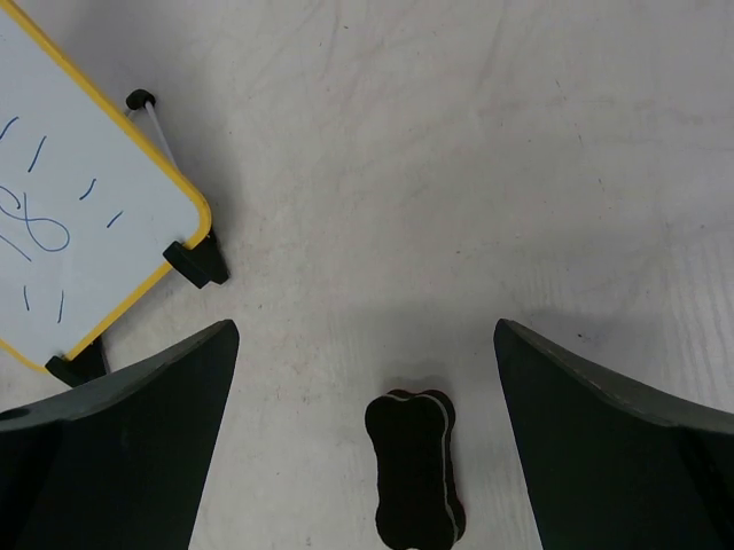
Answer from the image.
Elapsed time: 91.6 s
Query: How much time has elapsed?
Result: 91.6 seconds
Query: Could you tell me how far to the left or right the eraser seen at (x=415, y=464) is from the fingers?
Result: Right: 0.9 inches
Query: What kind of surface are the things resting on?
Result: They are on a pale, greyish surface with faint streaks and specks.
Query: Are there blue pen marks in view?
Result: Yes, there are.
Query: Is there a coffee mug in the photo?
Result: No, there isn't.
